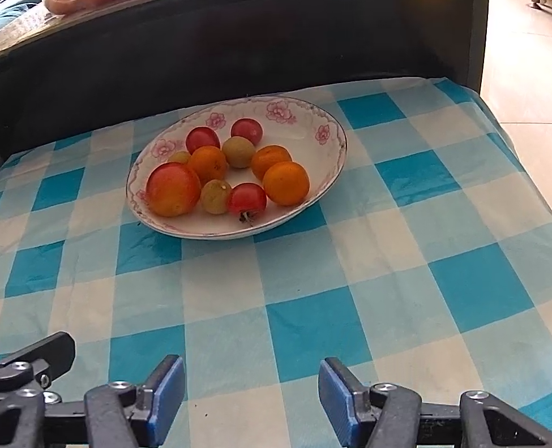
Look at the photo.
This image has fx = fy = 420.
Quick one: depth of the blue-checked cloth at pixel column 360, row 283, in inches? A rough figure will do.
about 11 inches
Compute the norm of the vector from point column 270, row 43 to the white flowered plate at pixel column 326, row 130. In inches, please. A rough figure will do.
about 5 inches
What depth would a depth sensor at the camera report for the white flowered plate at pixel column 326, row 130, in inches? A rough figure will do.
about 14 inches
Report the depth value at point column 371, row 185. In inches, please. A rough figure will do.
about 13 inches
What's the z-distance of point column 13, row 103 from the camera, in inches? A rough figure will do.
about 17 inches
